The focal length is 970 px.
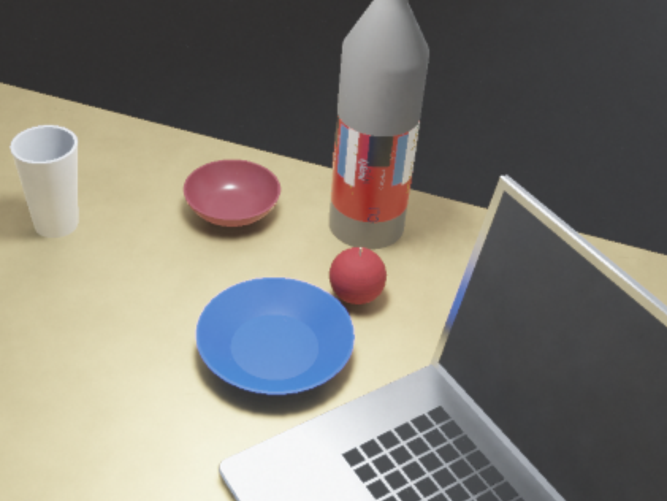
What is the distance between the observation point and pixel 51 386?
919mm

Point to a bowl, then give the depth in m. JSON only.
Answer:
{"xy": [232, 192], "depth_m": 1.148}

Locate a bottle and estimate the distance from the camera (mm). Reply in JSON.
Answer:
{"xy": [377, 119], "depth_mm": 978}

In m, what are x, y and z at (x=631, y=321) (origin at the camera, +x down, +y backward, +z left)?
(0.053, -0.747, -0.226)

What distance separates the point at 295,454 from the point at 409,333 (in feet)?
0.654

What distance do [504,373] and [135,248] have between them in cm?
43.5

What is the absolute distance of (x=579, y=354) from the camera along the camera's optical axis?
797mm

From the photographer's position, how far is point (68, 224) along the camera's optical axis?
3.513 feet

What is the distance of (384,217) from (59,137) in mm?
366

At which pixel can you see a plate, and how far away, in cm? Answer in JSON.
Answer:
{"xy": [274, 335], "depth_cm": 98.2}

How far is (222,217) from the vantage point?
1.069m

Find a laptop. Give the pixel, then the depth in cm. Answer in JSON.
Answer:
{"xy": [552, 457], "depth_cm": 84.3}

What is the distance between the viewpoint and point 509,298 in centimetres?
85.1

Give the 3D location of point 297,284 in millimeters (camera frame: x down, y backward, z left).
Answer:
(35, -1012, 38)

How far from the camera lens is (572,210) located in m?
2.542

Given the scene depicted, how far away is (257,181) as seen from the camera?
3.764 ft

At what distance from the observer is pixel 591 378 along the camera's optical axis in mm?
790

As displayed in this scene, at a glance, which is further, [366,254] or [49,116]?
[49,116]

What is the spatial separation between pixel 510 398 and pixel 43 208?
0.530 meters
